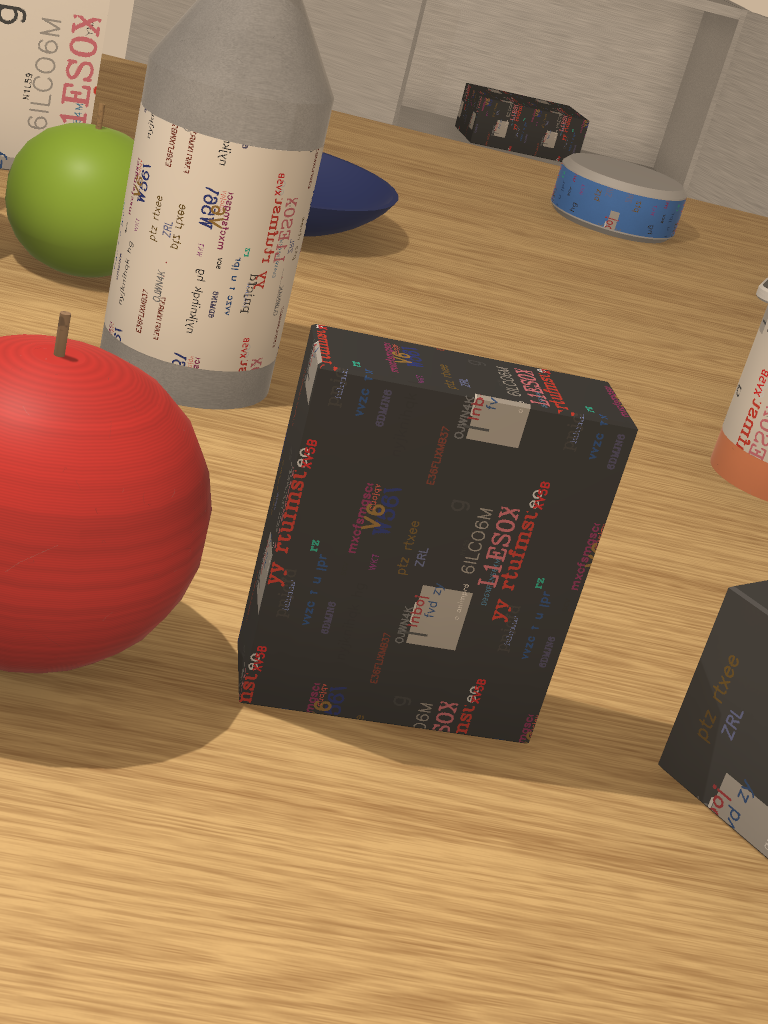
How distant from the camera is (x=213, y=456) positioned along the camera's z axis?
48.0cm

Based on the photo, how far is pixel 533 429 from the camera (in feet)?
1.078

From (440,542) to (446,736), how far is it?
56 millimetres

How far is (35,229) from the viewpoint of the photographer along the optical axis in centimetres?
57.6

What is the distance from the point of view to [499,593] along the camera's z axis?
1.141 feet

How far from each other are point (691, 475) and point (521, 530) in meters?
0.250

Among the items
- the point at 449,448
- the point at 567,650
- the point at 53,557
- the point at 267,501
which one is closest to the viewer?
the point at 53,557

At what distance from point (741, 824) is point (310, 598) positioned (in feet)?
0.397

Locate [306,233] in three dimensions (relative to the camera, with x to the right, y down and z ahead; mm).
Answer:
(-39, -140, 723)

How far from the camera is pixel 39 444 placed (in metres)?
0.304

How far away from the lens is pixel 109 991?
0.263 metres

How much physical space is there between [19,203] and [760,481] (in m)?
0.316

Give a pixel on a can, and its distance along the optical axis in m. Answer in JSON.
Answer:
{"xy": [618, 198], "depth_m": 0.908}

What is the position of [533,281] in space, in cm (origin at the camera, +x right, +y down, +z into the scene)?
(8.1, -12.5, 77.7)

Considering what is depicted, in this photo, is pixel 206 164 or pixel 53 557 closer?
pixel 53 557

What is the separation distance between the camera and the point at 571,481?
336 mm

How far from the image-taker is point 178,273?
490 mm

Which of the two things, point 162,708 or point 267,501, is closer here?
point 162,708
